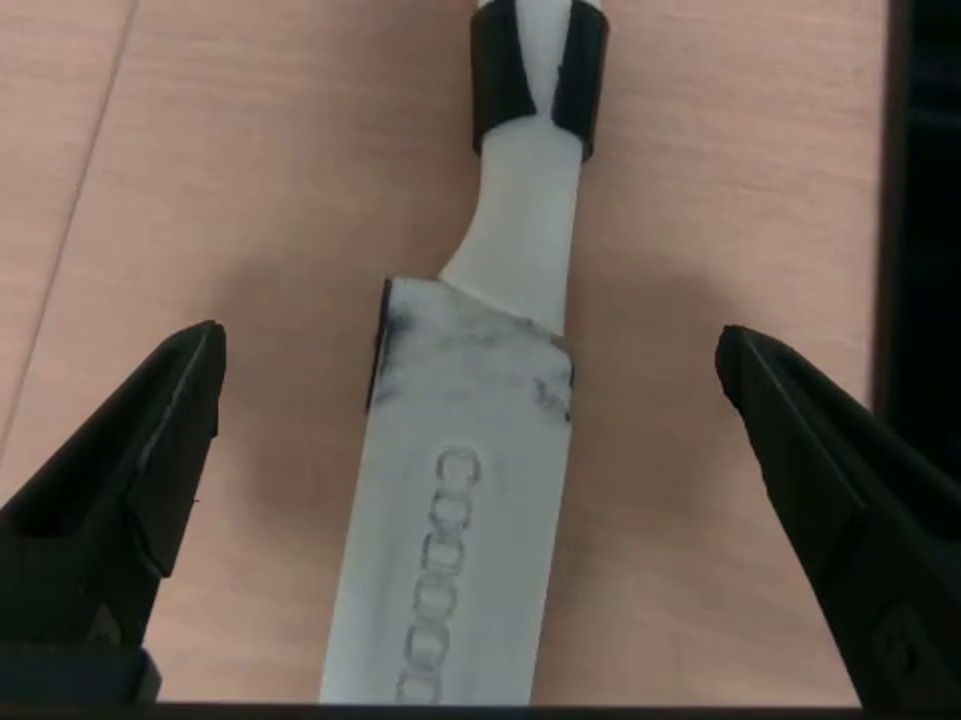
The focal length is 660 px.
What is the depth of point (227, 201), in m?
0.179
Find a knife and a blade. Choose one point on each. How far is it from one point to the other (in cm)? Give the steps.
Knife: pixel (463, 463), depth ≈ 13.8 cm
Blade: pixel (455, 517), depth ≈ 13.6 cm
Offset across the image ≈ 1.1 cm
Depth offset = 13.8 − 13.6 = 0.2 cm
Total distance = √(offset across the image² + depth offset²) = √(1.1² + 0.2²) = 1.1 cm
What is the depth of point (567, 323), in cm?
16.9
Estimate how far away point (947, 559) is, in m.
0.072
